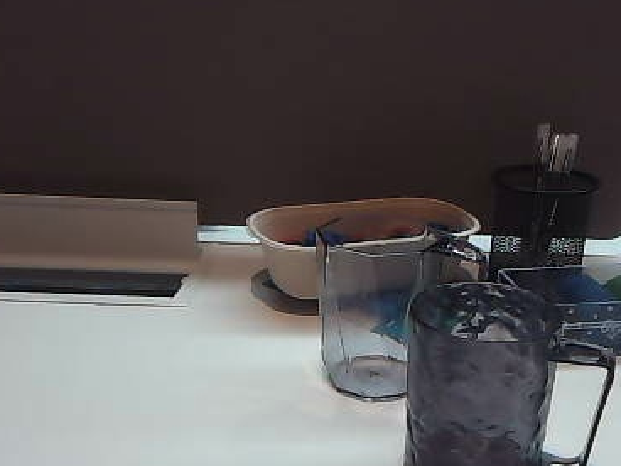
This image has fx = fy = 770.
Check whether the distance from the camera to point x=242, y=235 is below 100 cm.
yes
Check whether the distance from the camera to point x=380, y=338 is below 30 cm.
no
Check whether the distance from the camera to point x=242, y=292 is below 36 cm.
no
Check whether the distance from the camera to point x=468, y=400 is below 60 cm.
yes
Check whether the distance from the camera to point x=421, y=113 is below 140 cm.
yes
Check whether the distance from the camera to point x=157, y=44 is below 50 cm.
no
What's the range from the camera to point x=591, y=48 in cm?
65.7
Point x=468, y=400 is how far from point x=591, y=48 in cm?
41.9
